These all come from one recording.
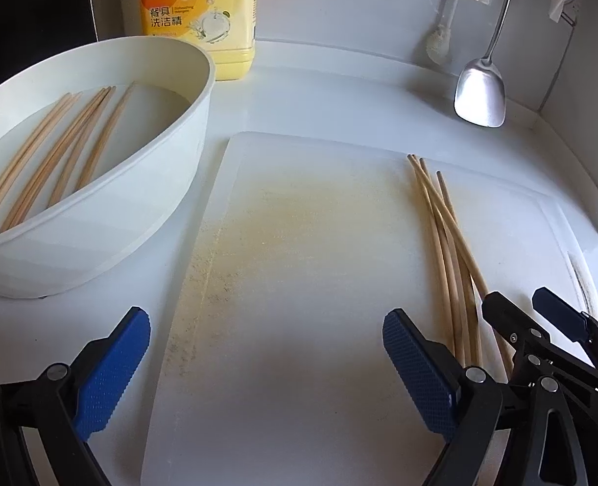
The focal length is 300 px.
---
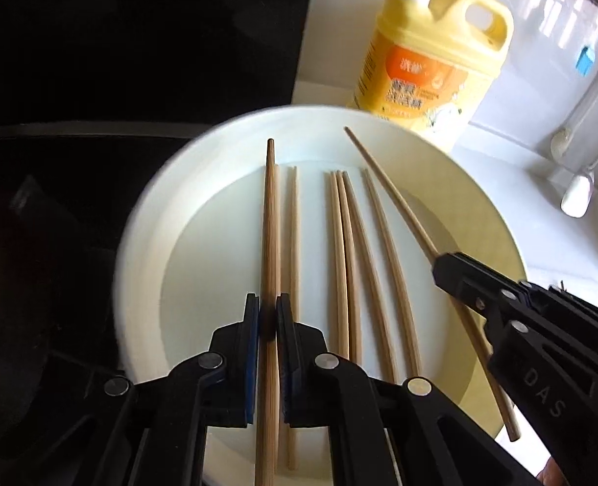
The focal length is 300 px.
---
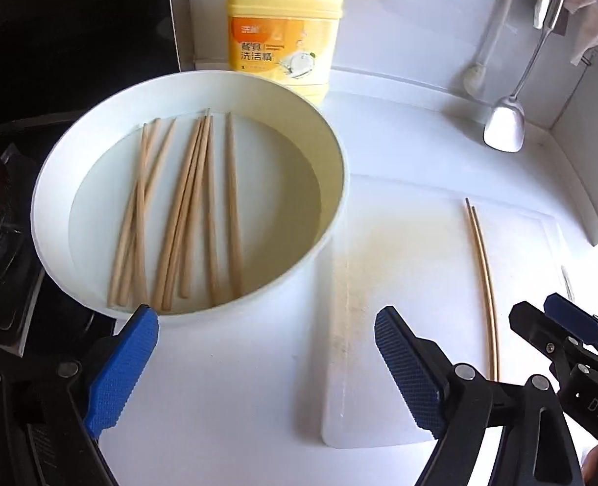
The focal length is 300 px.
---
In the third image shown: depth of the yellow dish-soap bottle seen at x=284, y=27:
279 mm
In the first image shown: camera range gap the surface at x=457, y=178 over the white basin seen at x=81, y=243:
131 mm
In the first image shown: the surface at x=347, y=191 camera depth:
214 mm
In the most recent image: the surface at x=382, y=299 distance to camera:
257 mm
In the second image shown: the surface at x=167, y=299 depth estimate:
186 mm
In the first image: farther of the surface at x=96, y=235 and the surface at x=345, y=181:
the surface at x=345, y=181
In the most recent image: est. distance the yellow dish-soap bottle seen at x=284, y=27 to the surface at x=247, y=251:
256 mm
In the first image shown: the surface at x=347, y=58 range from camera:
362 mm
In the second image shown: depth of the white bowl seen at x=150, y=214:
163 mm
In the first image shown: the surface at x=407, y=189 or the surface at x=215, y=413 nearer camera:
the surface at x=215, y=413
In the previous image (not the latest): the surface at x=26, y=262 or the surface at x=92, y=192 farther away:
the surface at x=92, y=192
